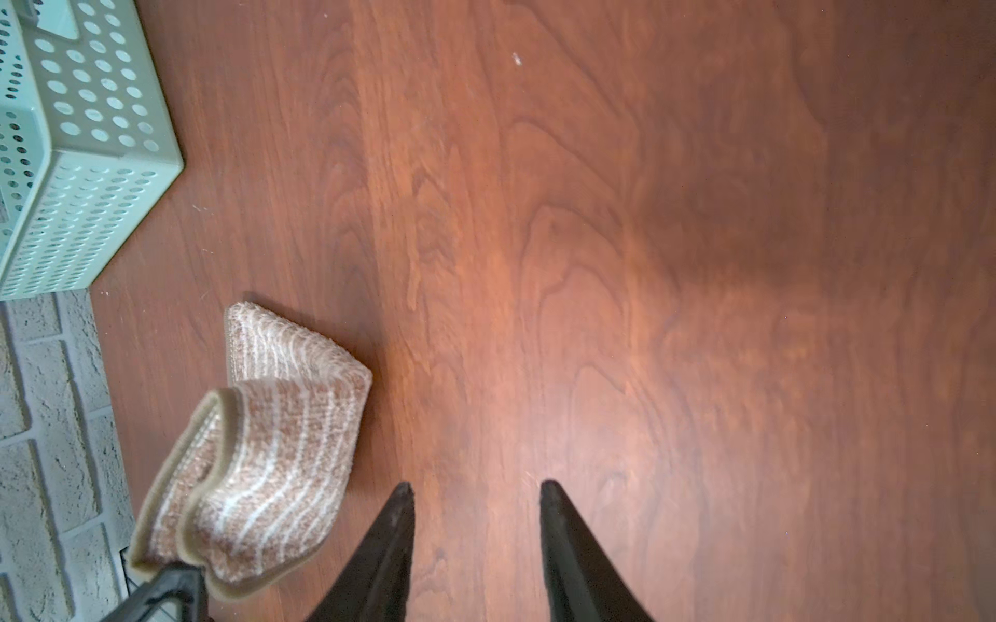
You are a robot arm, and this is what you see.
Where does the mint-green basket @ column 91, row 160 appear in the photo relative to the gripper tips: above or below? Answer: above
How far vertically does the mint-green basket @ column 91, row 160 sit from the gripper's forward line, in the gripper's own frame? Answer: up 2.5in
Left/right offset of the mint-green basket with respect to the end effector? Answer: left 11.6in
